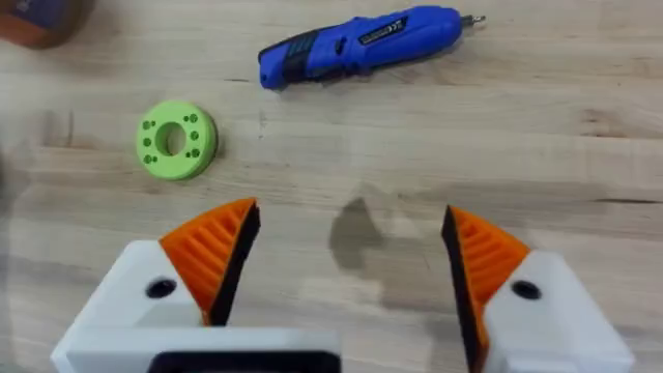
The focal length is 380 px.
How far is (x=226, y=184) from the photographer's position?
420 millimetres

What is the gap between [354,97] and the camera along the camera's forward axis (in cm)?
40.3

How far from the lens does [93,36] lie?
0.470 metres

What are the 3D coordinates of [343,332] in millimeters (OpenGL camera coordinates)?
(8, -153, -384)

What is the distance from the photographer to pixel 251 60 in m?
0.429

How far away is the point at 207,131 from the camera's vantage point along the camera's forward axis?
1.344 feet

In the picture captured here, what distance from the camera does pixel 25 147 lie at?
473 millimetres

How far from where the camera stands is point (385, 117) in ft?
1.297

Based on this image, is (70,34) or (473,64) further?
(70,34)

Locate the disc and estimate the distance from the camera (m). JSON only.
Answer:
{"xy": [177, 139], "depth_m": 0.432}

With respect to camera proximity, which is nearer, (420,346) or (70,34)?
(420,346)

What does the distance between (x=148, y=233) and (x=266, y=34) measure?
26.3 centimetres

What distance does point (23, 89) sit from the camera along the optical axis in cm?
48.2

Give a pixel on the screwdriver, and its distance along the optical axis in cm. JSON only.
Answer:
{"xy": [356, 47], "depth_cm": 36.3}

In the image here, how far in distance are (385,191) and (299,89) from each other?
0.477 feet

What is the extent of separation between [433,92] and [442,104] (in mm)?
15

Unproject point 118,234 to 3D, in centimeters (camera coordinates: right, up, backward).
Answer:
(-25.1, -6.2, -43.9)

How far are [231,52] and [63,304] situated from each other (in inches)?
13.92
